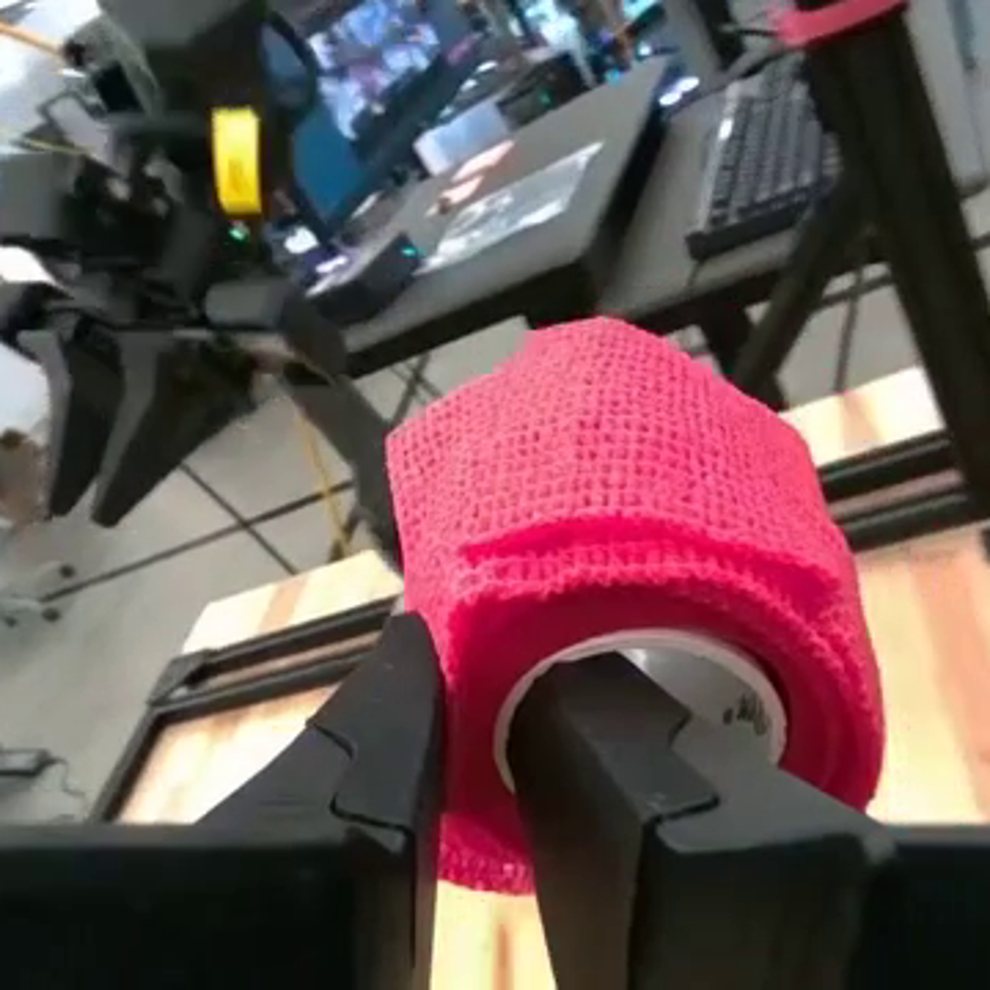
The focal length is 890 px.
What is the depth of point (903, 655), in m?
0.497
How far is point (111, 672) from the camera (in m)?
3.191
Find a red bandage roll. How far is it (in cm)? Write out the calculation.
Position in the image: (611, 510)
Edges: (432, 631), (844, 544)
Size in the image = √((844 − 432)² + (631 − 544)²) = 421 px
Real size ≈ 4.7 cm
Distance = focal length × real size ÷ size in the image = 890 × 4.7 ÷ 421 = 9.9 cm
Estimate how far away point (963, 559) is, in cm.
52.2
